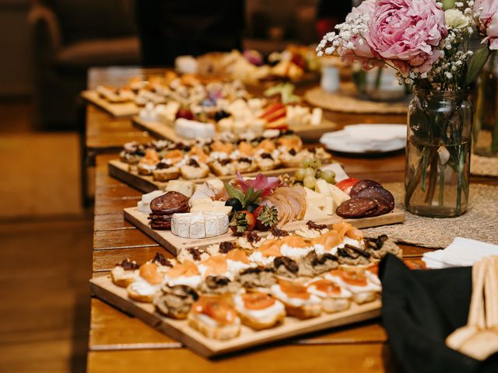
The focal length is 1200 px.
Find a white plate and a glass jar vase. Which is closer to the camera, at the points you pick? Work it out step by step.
White plate: pixel (366, 138), depth ≈ 234.3 cm
Glass jar vase: pixel (437, 152), depth ≈ 183.0 cm
Depths: 183.0 < 234.3
Answer: glass jar vase
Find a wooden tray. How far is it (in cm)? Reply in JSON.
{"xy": [235, 343], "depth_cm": 139.4}
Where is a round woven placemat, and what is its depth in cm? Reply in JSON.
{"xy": [352, 102], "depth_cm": 289.3}
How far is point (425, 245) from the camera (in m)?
1.73
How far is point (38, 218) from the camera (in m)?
3.99
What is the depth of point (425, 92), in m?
1.80
